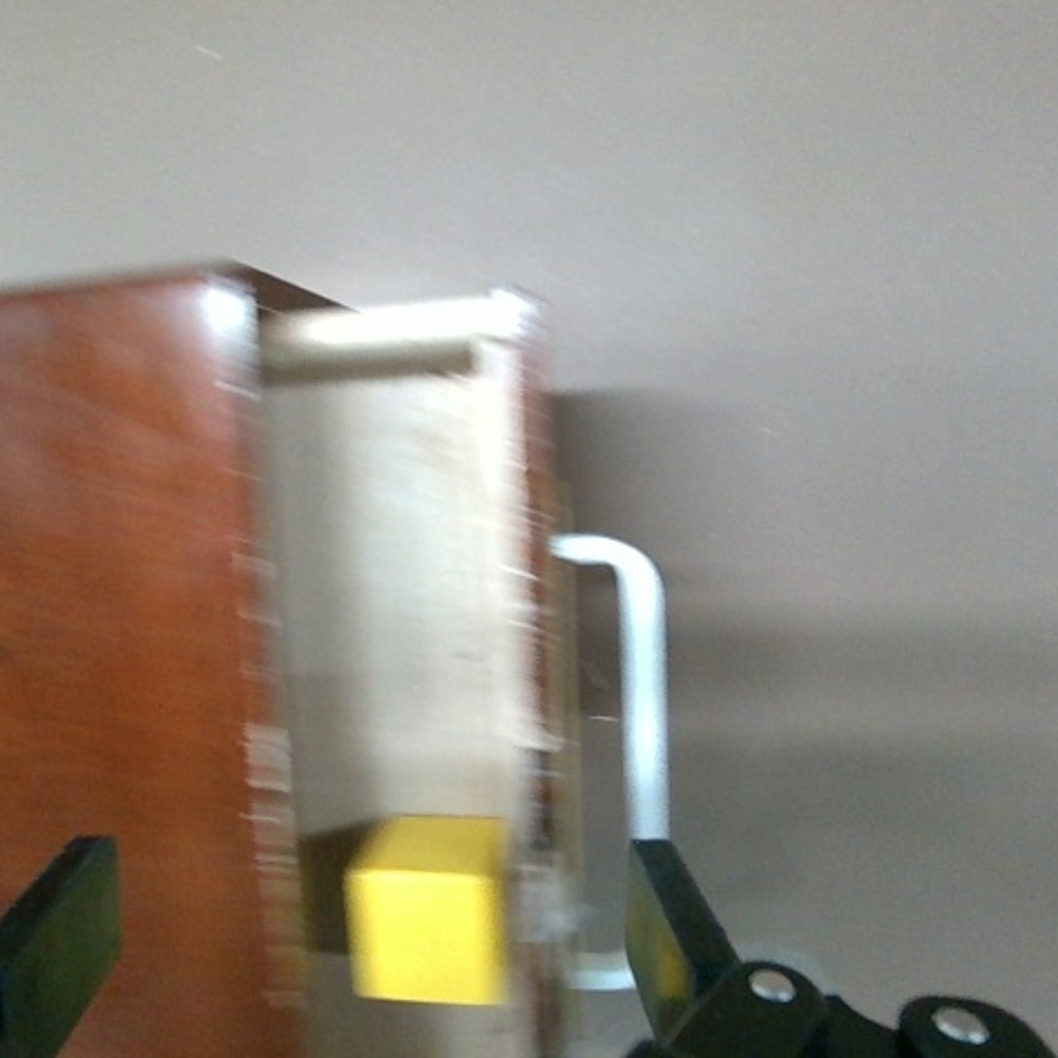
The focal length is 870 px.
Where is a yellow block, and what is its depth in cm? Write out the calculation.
Position in the image: (427, 909)
Edge pixels: (424, 815), (427, 1003)
Apparent span = sqrt((427 - 424)^2 + (1003 - 815)^2) = 188 px
Real span ≈ 6.1 cm
Depth = focal length * real span / apparent span = 870 * 6.1 / 188 = 28.2 cm
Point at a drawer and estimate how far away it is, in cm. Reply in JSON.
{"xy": [389, 635], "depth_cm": 32.0}
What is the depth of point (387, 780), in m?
0.325
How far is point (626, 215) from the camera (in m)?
0.421
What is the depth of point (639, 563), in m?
0.295
